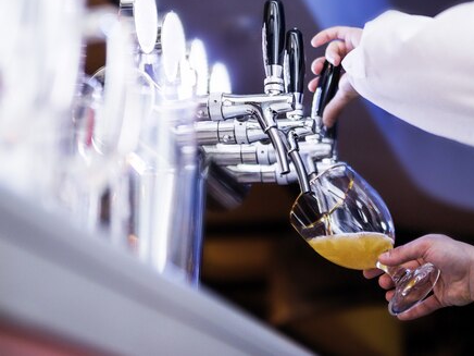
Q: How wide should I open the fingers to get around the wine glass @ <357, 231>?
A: 0.09 metres.
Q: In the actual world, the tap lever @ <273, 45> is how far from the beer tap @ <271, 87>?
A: 0.06 metres.
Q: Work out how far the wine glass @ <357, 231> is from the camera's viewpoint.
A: 1.61 metres.
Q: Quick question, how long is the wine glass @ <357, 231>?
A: 0.19 metres.
